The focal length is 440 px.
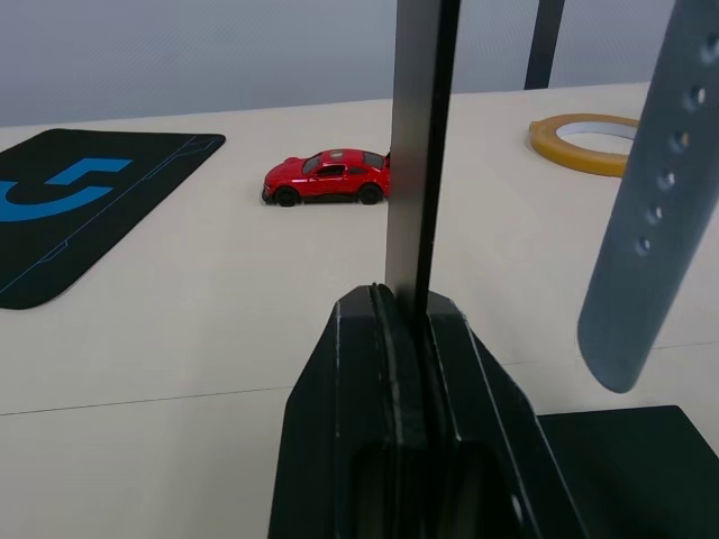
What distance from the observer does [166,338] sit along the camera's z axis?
21.0cm

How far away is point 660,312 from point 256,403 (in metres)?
0.142

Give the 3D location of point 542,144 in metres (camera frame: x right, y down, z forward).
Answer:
(0.153, -0.100, 0.360)

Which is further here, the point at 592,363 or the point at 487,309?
the point at 487,309

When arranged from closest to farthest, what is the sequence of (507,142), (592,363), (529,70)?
(592,363)
(507,142)
(529,70)

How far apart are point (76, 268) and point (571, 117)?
413 millimetres

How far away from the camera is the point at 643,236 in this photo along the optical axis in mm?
109

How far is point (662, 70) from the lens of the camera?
0.316 feet

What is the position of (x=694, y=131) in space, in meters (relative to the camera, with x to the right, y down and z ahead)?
(0.071, -0.028, 0.091)

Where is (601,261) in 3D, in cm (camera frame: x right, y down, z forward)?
(7.0, -0.1, 12.5)

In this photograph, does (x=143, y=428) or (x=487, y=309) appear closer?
(x=143, y=428)

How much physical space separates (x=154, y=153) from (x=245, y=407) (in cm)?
32.1

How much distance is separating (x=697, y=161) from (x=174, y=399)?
0.189 meters

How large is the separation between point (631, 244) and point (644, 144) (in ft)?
0.083

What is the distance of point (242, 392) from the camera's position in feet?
0.598

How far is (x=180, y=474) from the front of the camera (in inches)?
6.05

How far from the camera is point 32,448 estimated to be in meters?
0.165

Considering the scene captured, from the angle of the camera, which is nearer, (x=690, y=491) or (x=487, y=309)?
(x=690, y=491)

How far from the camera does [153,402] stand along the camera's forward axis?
0.180 meters

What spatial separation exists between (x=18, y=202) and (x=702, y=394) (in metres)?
0.441

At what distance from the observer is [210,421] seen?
0.171m

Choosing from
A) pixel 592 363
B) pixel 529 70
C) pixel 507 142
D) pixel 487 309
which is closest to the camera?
pixel 592 363

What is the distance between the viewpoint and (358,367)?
64mm
